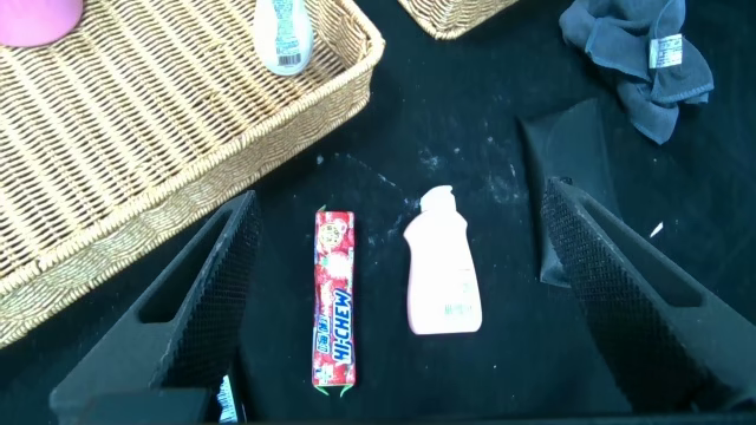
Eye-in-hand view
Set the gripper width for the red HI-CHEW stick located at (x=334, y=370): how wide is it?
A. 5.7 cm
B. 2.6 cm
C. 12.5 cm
B. 2.6 cm
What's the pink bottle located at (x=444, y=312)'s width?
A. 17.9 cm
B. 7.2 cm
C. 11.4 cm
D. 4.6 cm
D. 4.6 cm
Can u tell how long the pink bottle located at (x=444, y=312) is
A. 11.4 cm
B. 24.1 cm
A. 11.4 cm
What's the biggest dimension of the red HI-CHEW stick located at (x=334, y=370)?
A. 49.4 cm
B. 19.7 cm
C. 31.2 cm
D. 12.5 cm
D. 12.5 cm
